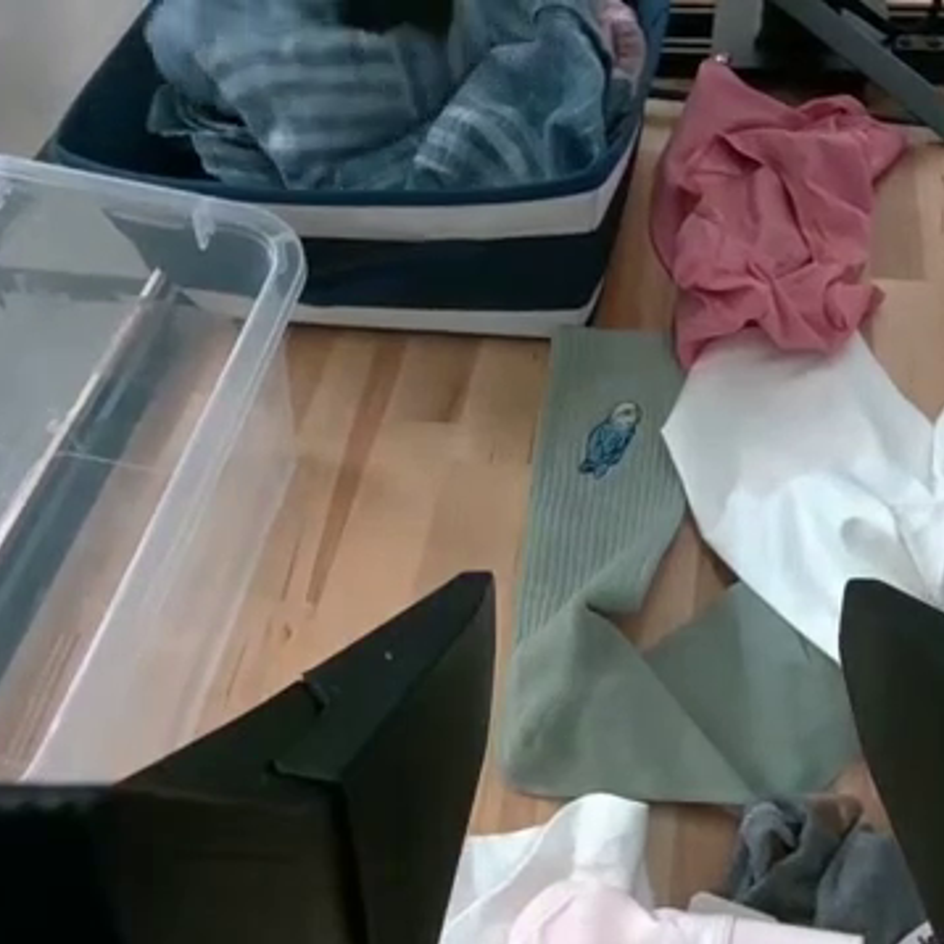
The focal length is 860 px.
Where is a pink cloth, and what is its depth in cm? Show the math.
Position in the image: (773, 167)
Opposite edges: (652, 206), (866, 239)
Size in the image = √((866 − 652)² + (239 − 206)²) = 217 px
Physical size ≈ 13.4 cm
Depth = focal length × physical size / size in the image = 860 × 13.4 / 217 = 53.1 cm
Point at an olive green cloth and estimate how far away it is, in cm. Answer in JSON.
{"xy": [705, 721], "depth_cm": 37.1}
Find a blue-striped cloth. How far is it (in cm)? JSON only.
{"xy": [317, 106], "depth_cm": 41.6}
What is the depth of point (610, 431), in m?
0.46
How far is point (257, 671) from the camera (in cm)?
39.6
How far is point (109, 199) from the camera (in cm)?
40.2
